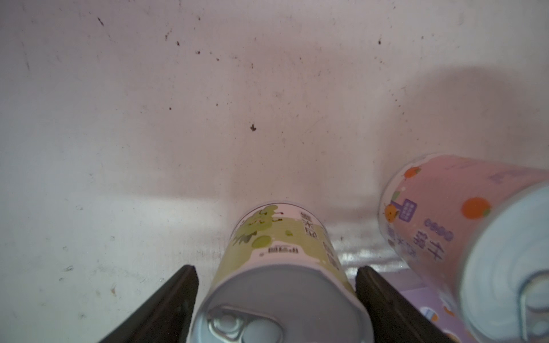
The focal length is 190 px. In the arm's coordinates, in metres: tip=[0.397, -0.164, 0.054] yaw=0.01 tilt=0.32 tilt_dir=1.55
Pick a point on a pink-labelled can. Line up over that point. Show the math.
Pink-labelled can: pixel (464, 216)
Spot straight below the gripper: (275, 235)
Offset right in the picture ≈ 0.076 m
Offset up in the picture ≈ 0.034 m
Picture right, in the arm's axes = (cos(yaw), sin(yaw)) = (cos(0.01), sin(0.01)) = (1.000, 0.010)
Picture up, in the arm's axes = (-sin(yaw), cos(yaw)) = (-0.010, 1.000)
Move = offset right × picture right + offset up × picture up = 0.076 × (1.000, 0.010) + 0.034 × (-0.010, 1.000) = (0.076, 0.035) m
Target = tip + move = (0.397, -0.164) + (0.076, 0.035) = (0.473, -0.129) m
Length of the move = √(0.076² + 0.035²) = 0.084 m
Lined up to begin with (within 0.02 m)? 0.084 ≥ 0.02, so no
